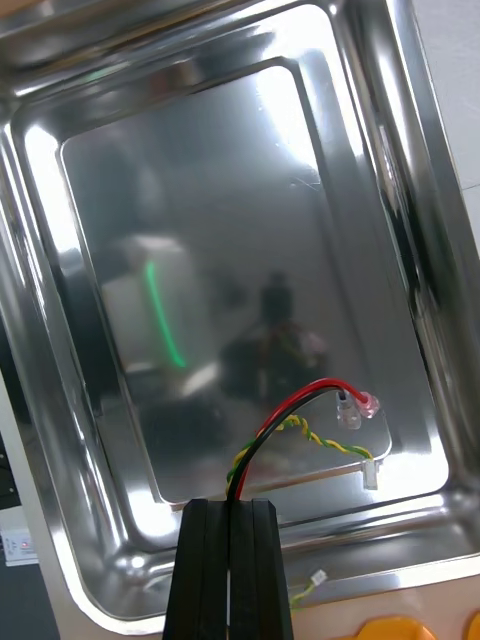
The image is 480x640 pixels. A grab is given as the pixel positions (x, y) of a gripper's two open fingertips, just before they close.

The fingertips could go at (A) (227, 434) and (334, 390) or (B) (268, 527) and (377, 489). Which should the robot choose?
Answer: A

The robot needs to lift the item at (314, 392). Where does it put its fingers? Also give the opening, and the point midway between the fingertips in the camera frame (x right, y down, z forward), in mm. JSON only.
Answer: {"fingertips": [[237, 388], [326, 411]], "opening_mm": 39, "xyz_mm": [22, 35, 173]}

